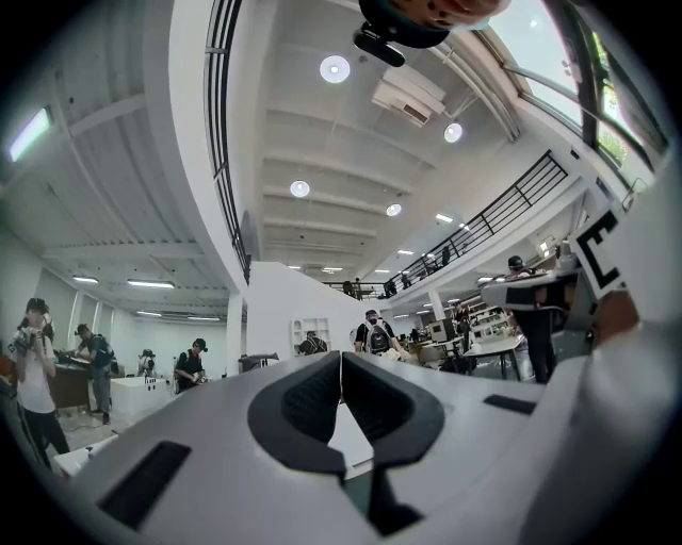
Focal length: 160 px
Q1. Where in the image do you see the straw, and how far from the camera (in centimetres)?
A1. No straw visible

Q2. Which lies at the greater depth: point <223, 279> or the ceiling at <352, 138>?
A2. The ceiling at <352, 138>

